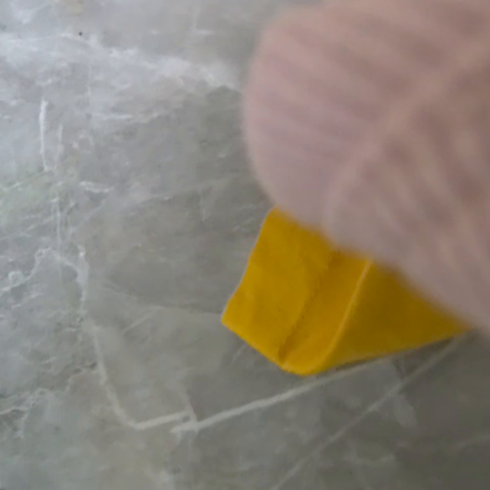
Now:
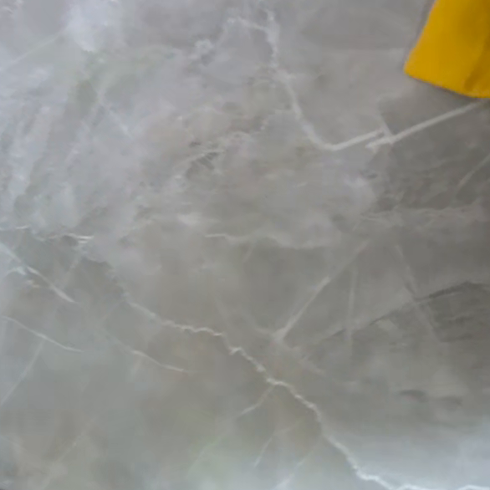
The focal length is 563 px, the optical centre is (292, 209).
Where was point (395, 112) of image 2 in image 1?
[201, 392]
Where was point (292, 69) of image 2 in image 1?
[99, 321]
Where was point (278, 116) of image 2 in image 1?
[83, 376]
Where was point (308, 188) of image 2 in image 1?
[110, 473]
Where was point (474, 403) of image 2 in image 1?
out of view
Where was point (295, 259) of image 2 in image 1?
out of view
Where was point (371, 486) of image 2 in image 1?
out of view
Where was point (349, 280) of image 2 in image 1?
out of view
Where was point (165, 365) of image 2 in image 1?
out of view
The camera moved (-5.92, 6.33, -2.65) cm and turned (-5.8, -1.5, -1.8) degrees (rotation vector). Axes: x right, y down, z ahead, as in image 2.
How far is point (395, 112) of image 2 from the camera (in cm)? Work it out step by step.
Same point in image 1: (201, 392)
Lens distortion: small, but non-square pixels can throw off triangulation
Depth by eye ≈ 19.4 cm
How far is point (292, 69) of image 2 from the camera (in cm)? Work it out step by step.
Same point in image 1: (99, 321)
Lens distortion: small, but non-square pixels can throw off triangulation
Depth by eye ≈ 21.5 cm
